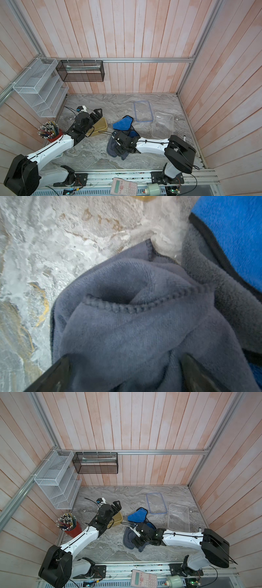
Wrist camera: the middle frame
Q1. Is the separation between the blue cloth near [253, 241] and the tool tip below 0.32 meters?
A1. yes

